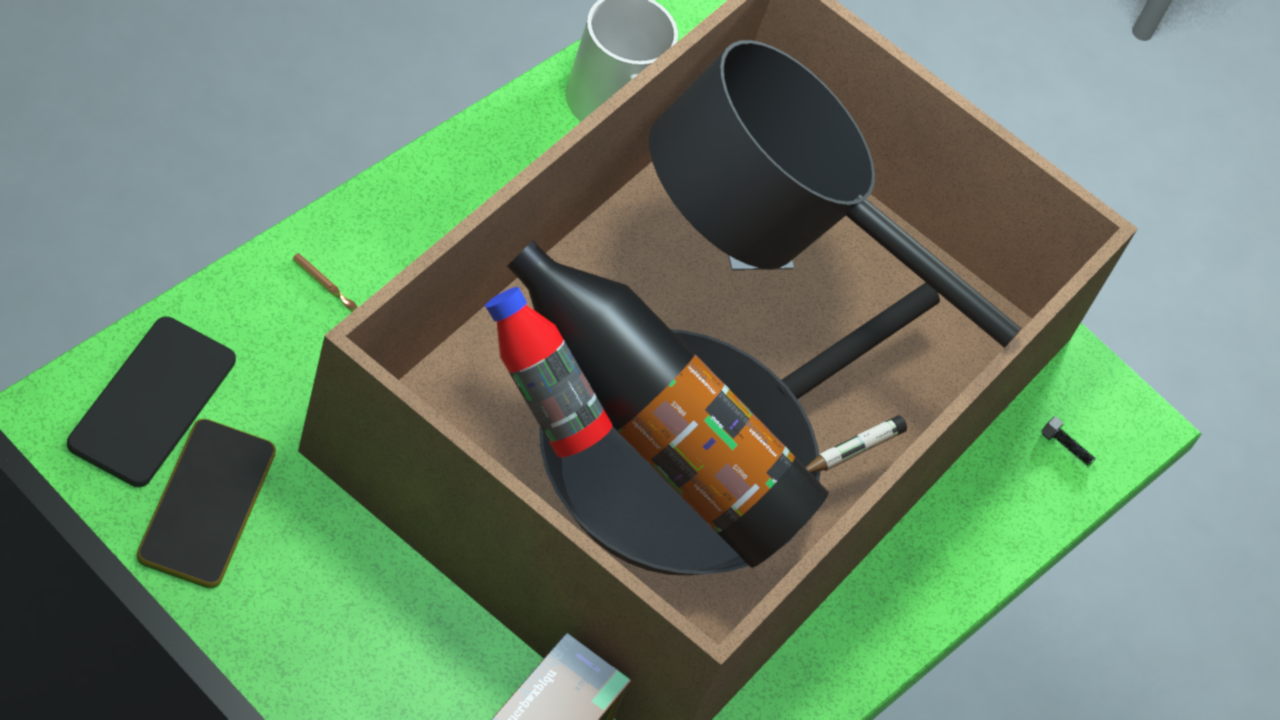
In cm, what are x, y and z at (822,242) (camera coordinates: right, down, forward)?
(16.5, -10.6, 258.5)

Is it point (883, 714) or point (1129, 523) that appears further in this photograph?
point (1129, 523)

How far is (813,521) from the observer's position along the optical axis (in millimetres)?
2413

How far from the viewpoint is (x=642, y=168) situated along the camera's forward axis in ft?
8.474

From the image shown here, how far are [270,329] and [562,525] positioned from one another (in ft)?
1.259

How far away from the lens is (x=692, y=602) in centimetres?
234.2

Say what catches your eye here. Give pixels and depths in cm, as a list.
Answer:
- marker [858, 444]: 238.9 cm

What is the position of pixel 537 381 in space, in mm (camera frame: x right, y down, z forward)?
(-80, 17, 2221)

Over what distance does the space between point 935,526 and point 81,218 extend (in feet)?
4.030

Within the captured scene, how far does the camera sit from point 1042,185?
2479 millimetres

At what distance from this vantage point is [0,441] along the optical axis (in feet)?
6.832

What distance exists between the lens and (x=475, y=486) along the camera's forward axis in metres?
2.195

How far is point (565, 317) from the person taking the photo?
2.257 m

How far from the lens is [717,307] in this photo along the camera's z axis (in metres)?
2.517

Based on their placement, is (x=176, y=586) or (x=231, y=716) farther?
(x=176, y=586)

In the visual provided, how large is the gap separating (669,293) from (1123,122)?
1.329 meters

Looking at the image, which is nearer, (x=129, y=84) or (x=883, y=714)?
(x=883, y=714)

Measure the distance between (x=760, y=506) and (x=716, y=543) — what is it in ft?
0.409
